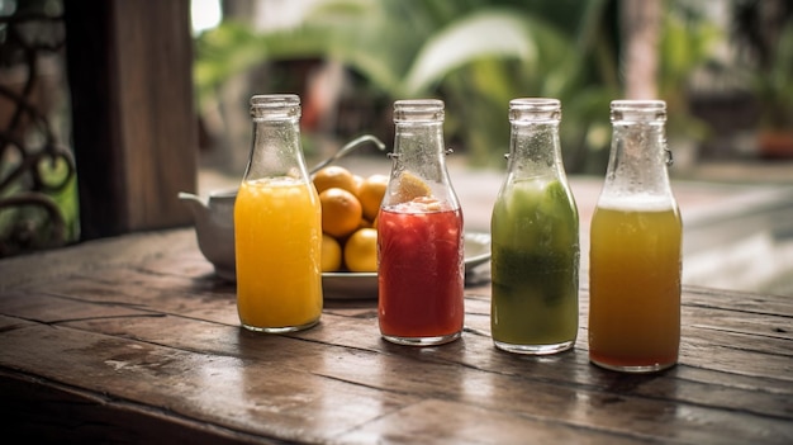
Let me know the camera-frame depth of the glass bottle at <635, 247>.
About 40 inches.

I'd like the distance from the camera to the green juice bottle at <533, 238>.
About 42 inches.

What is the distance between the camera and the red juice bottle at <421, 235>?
About 43 inches.

